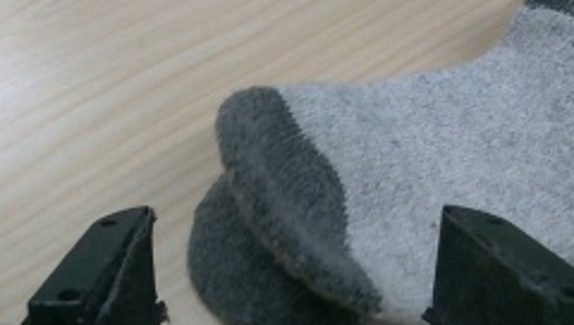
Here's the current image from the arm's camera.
measured depth of the spot at pixel (381,280) = 15 cm
farther from lens, the spot at pixel (383,156) or the spot at pixel (539,44) = the spot at pixel (539,44)
3D dist the spot at pixel (539,44) to the spot at pixel (395,139) = 7 cm
